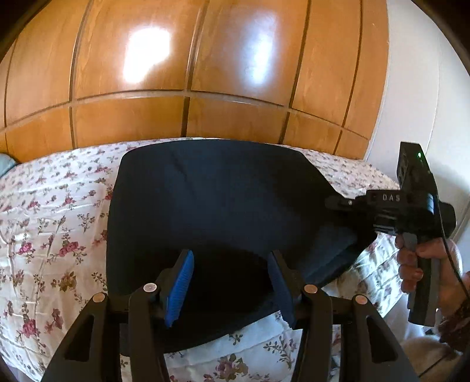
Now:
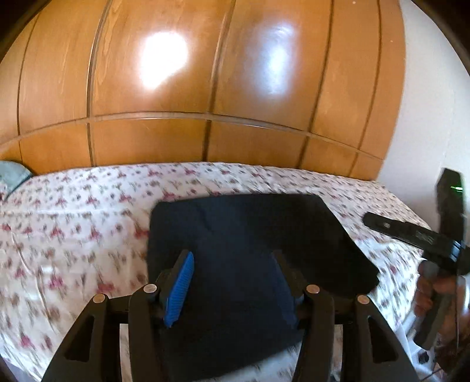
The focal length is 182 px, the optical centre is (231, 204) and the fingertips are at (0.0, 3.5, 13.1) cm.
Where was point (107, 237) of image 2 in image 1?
[79, 201]
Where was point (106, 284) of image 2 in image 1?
[71, 242]
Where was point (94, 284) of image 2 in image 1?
[59, 244]
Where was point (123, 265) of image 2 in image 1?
[90, 225]
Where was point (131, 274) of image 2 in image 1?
[97, 232]
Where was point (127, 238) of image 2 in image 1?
[99, 201]
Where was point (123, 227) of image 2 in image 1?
[96, 192]
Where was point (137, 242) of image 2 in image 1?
[107, 203]
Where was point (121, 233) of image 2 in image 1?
[93, 197]
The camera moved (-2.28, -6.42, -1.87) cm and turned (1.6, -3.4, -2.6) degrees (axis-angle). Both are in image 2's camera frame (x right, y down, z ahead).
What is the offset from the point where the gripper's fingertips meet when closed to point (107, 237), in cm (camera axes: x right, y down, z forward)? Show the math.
Match in image 1: (79, 201)
Lens distortion: too large to triangulate
Depth by eye ≈ 25.3 cm
Right of the camera ≈ -21.3 cm
Down from the camera ≈ 5.6 cm
Offset = (right, down, depth) − fingertips = (-21.3, 5.6, 25.3) − (0.0, 3.5, 13.1) = (-21.3, 2.1, 12.2) cm
Would closing now pinch that exact spot? no
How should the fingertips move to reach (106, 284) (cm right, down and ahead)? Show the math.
Match in image 1: (71, 242)
Lens distortion: too large to triangulate
Depth by eye ≈ 18.6 cm
Right of the camera ≈ -17.0 cm
Down from the camera ≈ 10.8 cm
Offset = (right, down, depth) − fingertips = (-17.0, 10.8, 18.6) − (0.0, 3.5, 13.1) = (-17.0, 7.3, 5.5) cm
Would closing now pinch that exact spot? no
